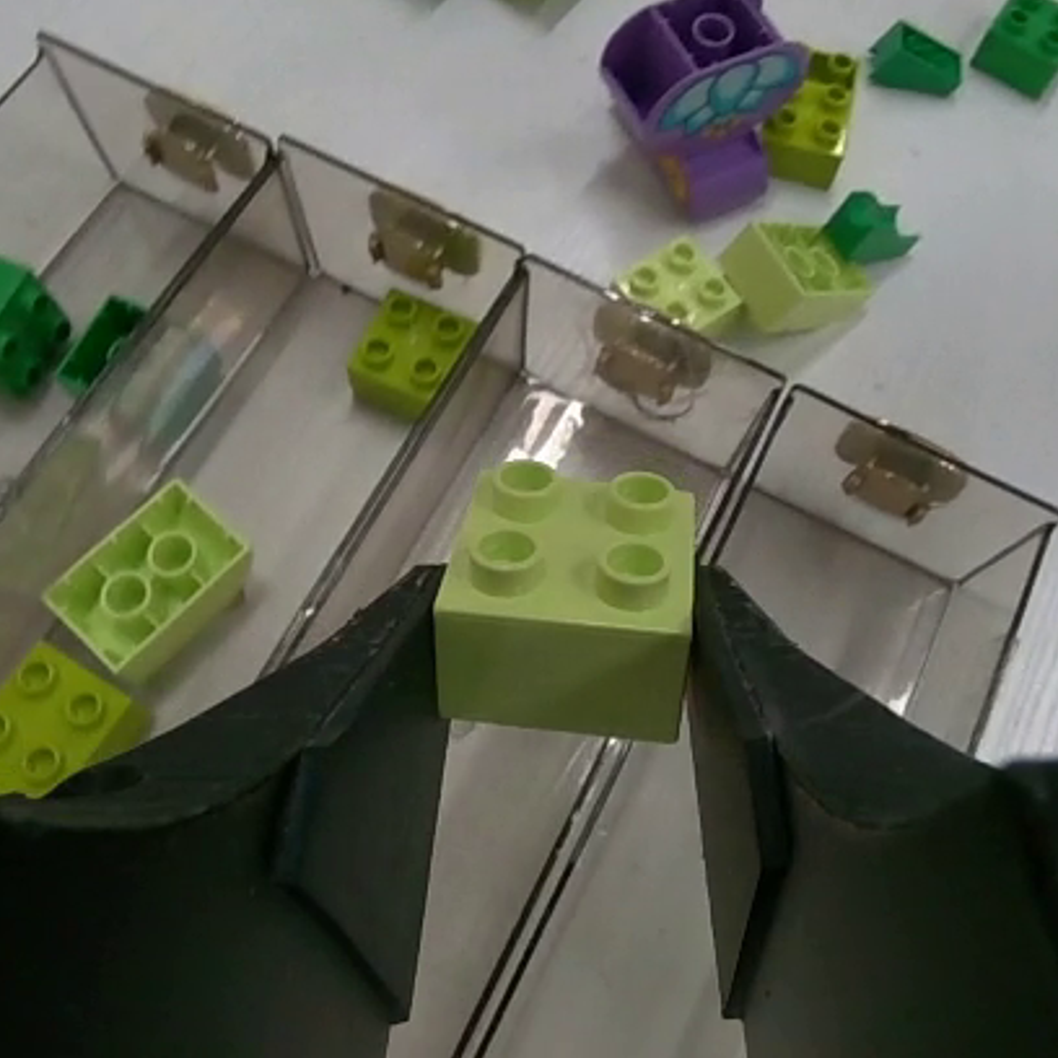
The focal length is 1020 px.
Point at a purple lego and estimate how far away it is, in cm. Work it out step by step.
Location: (696, 66)
Edges: (655, 5), (767, 160)
Size in pixels = √((767 - 655)² + (160 - 5)²) = 191 px
Actual size ≈ 6.6 cm
Distance from the camera = focal length × actual size / size in pixels = 1020 × 6.6 / 191 = 35.2 cm
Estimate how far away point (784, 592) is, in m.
0.32
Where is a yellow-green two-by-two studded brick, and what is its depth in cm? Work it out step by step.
Location: (564, 605)
Edges: (442, 585), (689, 611)
Size in pixels = √((689 - 442)² + (611 - 585)²) = 248 px
Actual size ≈ 3.1 cm
Distance from the camera = focal length × actual size / size in pixels = 1020 × 3.1 / 248 = 12.8 cm
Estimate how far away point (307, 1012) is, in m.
0.08
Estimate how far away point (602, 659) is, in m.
0.12
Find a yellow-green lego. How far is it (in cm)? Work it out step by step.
Location: (172, 566)
Edges: (87, 645), (222, 520)
Size in pixels = √((222 - 87)² + (645 - 520)²) = 184 px
Actual size ≈ 4.9 cm
Distance from the camera = focal length × actual size / size in pixels = 1020 × 4.9 / 184 = 27.2 cm
